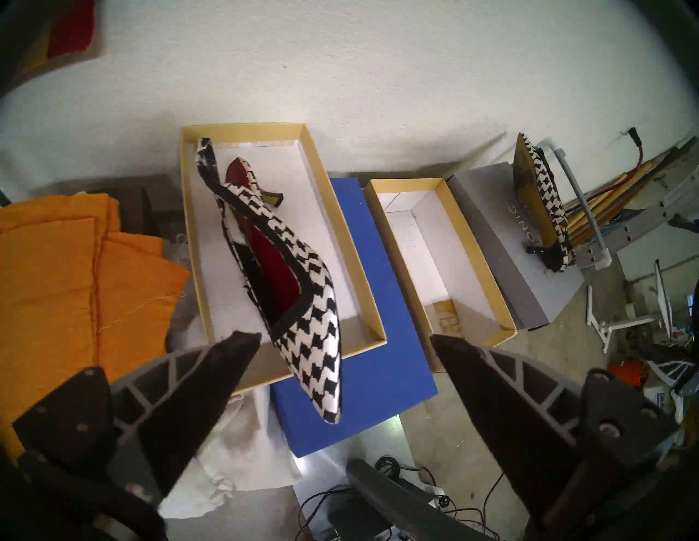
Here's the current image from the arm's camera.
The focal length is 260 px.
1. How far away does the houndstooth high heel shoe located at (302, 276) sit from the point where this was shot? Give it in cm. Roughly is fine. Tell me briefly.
I'd say 18cm.
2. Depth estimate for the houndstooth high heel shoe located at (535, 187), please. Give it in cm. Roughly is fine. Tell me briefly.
The depth is 39cm.
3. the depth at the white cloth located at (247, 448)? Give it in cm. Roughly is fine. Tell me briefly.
It's roughly 23cm from the lens.
